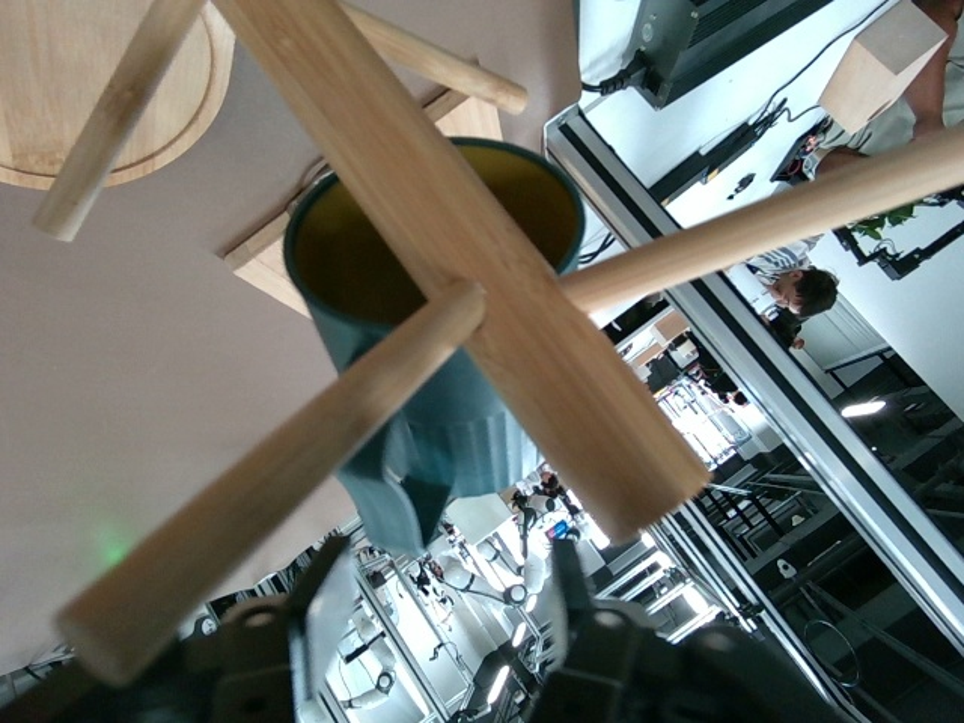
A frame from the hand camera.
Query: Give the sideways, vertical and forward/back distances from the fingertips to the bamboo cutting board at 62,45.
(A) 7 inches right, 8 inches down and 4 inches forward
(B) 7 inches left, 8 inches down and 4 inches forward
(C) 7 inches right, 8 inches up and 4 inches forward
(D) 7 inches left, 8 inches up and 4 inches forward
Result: D
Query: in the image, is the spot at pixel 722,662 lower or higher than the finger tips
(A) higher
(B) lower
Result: B
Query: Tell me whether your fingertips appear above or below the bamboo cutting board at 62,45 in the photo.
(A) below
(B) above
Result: A
